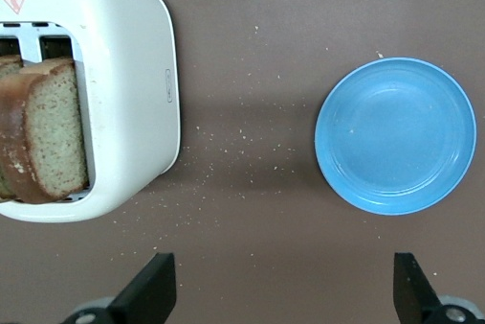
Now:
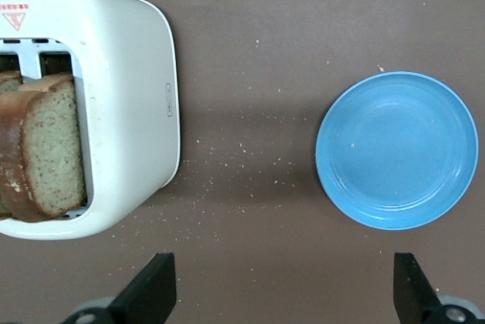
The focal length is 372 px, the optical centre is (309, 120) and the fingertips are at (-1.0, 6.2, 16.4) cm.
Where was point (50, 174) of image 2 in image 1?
[52, 157]
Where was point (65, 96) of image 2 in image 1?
[66, 79]
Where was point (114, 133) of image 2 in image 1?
[115, 118]
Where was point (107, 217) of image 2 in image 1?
[109, 201]
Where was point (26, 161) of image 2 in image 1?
[29, 143]
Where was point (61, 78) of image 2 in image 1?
[62, 61]
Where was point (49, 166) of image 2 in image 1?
[52, 148]
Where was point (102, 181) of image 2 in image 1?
[104, 165]
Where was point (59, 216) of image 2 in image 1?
[62, 198]
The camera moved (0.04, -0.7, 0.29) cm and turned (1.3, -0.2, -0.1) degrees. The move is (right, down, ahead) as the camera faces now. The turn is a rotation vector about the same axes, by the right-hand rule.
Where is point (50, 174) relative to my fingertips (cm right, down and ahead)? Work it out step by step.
Match in image 1: (52, 157)
Lens distortion: small
With the camera's turn undone = (52, 157) rotated by (-1.3, 0.2, 0.1) degrees = (53, 165)
Parallax in y = 165 - 174 = -9 px, too small to triangulate
Estimated depth ≈ 27.1 cm
Right of the camera ≈ -19.1 cm
Down from the camera ≈ 4.0 cm
From the fingertips = (right, down, depth) - fingertips = (-19.1, 4.0, 27.1) - (-1.0, 6.2, 16.4) = (-18.1, -2.2, 10.7) cm
Is that point where the fingertips would close? no
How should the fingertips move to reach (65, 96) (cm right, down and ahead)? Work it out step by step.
Match in image 1: (66, 79)
Lens distortion: small
With the camera's turn undone = (66, 79) rotated by (-1.3, 0.2, 0.1) degrees = (68, 87)
Parallax in y = 87 - 96 = -9 px, too small to triangulate
Estimated depth ≈ 28.6 cm
Right of the camera ≈ -19.0 cm
Down from the camera ≈ -1.8 cm
From the fingertips = (right, down, depth) - fingertips = (-19.0, -1.8, 28.6) - (-1.0, 6.2, 16.4) = (-18.0, -8.0, 12.2) cm
Is that point where the fingertips would close? no
